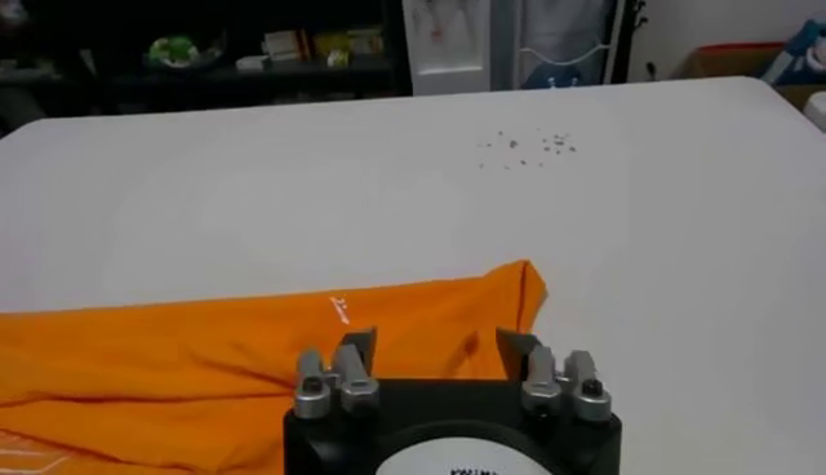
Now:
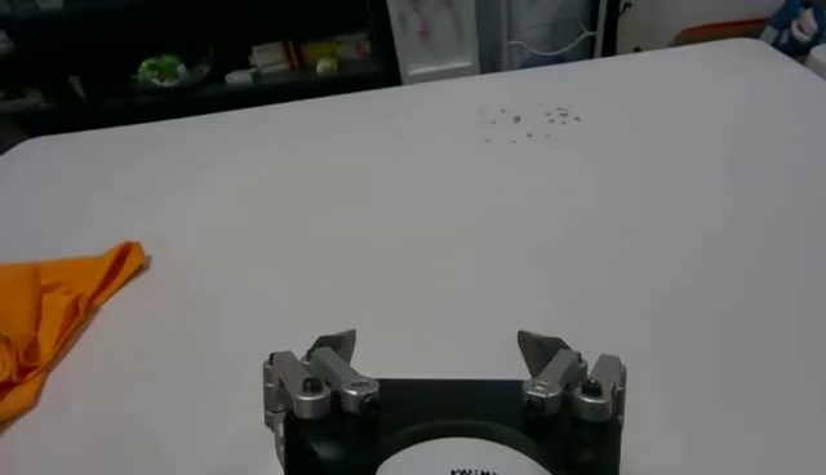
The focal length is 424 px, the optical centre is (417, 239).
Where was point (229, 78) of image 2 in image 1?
[239, 63]
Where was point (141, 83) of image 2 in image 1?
[152, 62]
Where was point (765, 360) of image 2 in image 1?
[720, 415]
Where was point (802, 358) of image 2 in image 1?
[754, 415]
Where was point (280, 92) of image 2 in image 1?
[290, 82]
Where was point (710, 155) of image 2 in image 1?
[697, 199]
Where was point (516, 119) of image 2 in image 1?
[513, 144]
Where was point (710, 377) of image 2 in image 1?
[665, 427]
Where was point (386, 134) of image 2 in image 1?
[385, 148]
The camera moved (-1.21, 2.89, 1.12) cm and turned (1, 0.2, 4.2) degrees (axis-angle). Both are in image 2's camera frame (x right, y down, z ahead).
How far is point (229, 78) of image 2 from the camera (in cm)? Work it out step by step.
Match in image 1: (239, 63)
Lens distortion: small
With the camera's turn undone = (239, 63) rotated by (-1, -0.2, -4.2) degrees = (226, 85)
Shift in y = 85 - 78 = 7 px, too small to triangulate
Depth ≈ 183.4 cm
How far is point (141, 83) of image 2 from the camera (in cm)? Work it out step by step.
Match in image 1: (152, 62)
Lens distortion: small
With the camera's turn undone = (152, 62) rotated by (-1, -0.2, -4.2) degrees = (140, 90)
Shift in y = 90 - 83 = 7 px, too small to triangulate
Depth ≈ 184.6 cm
